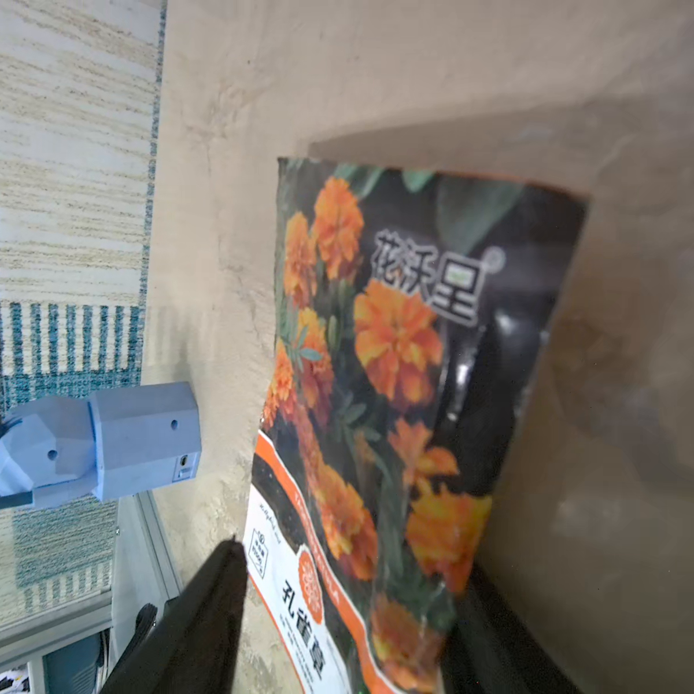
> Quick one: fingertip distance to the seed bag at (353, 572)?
About 5 mm from the seed bag at (353, 572).
